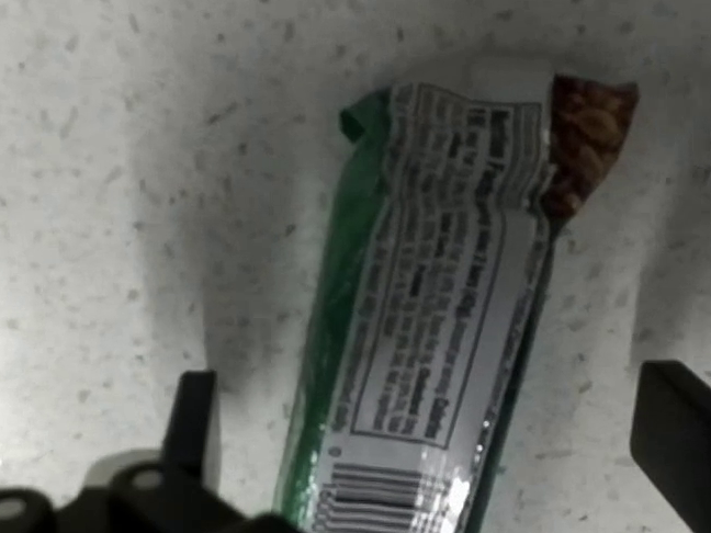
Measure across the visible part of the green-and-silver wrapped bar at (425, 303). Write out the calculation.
Real span ≈ 4.1 cm
Edges: (323, 266), (529, 341)
Apparent span = sqrt((529 - 323)^2 + (341 - 266)^2) = 219 px
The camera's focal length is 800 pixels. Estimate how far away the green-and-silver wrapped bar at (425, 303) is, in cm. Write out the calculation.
Depth = focal length * real span / apparent span = 800 * 4.1 / 219 = 15.0 cm
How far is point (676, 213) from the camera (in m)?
0.167
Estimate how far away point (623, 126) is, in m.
0.147
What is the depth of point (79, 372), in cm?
16.9
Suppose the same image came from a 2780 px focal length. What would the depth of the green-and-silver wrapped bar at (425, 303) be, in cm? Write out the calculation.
Depth = focal length * real span / apparent span = 2780 * 4.1 / 219 = 52.0 cm
